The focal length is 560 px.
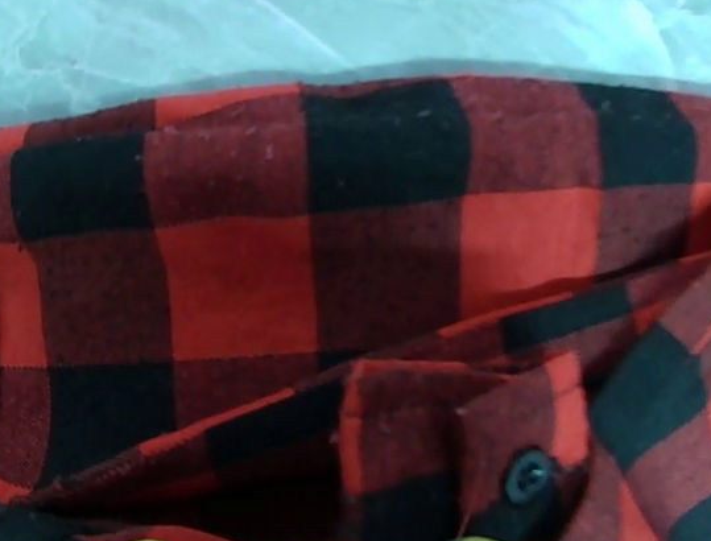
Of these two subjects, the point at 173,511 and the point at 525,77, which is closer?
the point at 173,511

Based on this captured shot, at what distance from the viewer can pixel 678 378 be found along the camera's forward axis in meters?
0.131

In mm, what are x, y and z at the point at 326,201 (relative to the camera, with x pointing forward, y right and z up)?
(132, -7, 16)

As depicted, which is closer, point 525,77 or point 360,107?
point 360,107

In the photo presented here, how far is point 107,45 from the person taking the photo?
0.147m

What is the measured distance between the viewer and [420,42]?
153 mm

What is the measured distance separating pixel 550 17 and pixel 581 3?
0.015m

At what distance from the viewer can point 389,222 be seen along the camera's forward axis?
13.7 cm

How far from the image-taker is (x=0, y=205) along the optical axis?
0.397 feet

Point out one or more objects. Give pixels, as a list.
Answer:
- black button (529, 475)

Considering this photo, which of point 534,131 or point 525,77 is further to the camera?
point 525,77

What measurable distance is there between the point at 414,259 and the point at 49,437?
4.48 inches

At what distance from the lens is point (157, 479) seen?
123 mm

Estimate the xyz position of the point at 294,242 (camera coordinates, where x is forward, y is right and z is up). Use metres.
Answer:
(0.136, -0.015, 0.007)

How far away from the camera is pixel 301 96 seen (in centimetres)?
13.3

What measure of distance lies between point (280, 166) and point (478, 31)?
3.11 inches

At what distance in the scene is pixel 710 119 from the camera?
0.459 ft

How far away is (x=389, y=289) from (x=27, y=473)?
11.8 centimetres
